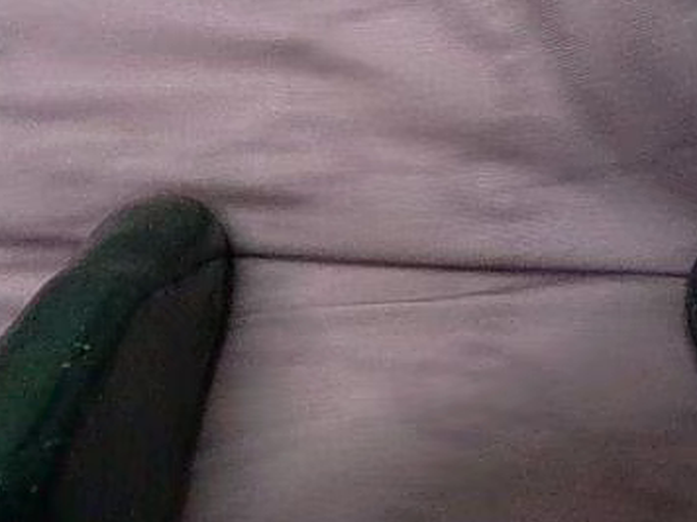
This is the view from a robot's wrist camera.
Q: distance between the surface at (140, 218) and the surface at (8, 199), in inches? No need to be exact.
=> Roughly 1 inch in a straight line.
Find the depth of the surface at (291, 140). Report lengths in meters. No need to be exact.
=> Approximately 0.10 meters.
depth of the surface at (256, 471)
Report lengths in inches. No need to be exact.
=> Roughly 4 inches.
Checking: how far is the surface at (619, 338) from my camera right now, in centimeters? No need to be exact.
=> About 10 centimeters.
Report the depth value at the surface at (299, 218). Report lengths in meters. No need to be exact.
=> I'd say 0.10 meters.
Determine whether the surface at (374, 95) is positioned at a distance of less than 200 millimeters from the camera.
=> Yes
